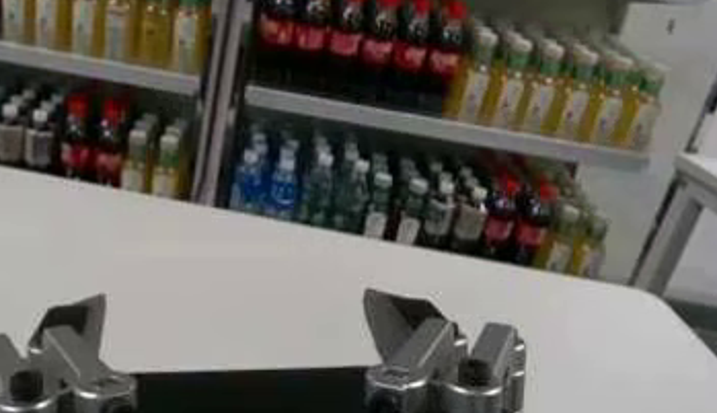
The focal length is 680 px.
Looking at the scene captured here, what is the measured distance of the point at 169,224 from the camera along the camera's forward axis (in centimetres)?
60.3

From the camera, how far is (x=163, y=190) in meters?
1.48

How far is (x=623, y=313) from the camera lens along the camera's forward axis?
671mm

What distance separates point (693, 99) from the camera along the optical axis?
5.067 ft

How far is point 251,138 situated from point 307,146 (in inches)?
5.25

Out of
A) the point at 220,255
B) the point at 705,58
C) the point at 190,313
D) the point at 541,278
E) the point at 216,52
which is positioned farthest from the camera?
the point at 705,58

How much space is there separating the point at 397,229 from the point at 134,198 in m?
0.99

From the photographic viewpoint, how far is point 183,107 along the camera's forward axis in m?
1.63

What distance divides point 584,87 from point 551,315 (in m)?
0.99

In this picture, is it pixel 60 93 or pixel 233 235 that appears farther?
pixel 60 93

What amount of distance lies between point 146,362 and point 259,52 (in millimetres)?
1075

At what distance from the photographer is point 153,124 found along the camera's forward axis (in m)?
1.52

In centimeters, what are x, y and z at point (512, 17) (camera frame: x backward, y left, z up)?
(-176.0, -37.0, 46.7)

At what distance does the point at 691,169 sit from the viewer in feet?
4.49

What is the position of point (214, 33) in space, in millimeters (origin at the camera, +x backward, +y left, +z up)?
(-1278, 278, 330)

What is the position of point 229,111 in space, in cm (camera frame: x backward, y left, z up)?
(-135.1, 26.4, 19.0)

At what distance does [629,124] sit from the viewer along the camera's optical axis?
155.4 centimetres

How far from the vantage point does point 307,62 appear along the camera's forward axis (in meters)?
1.45

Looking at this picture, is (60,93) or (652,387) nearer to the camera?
(652,387)

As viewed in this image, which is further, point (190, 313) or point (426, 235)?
point (426, 235)

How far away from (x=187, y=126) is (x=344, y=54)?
412 mm

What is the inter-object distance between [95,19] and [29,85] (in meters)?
0.37

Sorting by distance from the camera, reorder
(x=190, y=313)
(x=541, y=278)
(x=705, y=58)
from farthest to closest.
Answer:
(x=705, y=58) > (x=541, y=278) > (x=190, y=313)
